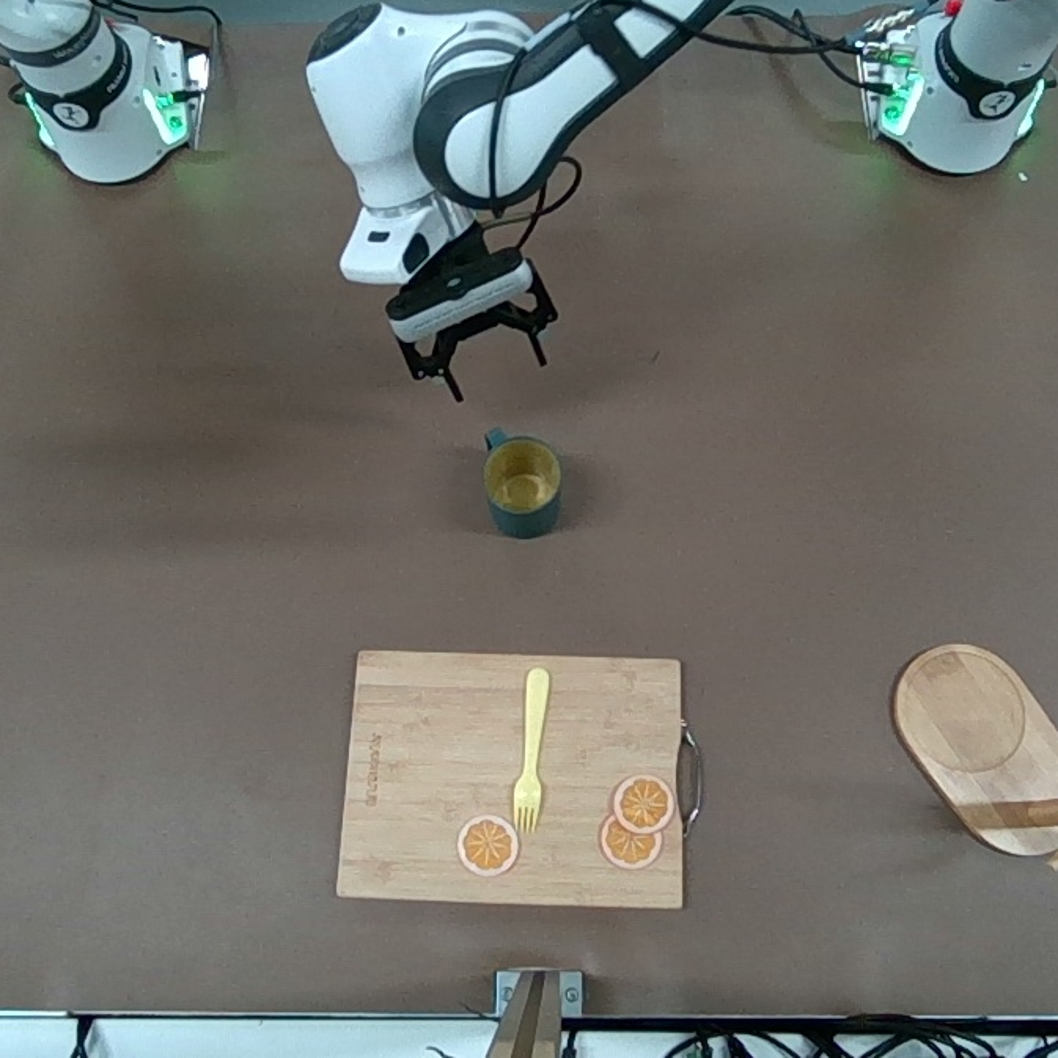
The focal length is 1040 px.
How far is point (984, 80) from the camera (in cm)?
114.6
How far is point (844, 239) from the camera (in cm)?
124.8
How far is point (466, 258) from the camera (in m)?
0.850
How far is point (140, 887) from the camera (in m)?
1.001
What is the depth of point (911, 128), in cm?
126.0
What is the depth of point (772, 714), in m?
1.048
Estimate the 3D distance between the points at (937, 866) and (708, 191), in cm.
80.2
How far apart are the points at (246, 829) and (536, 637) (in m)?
0.345
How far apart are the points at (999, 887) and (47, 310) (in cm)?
120.4
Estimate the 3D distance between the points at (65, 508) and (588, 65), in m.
0.779
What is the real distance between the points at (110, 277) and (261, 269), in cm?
18.1
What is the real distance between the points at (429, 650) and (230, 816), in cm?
25.4
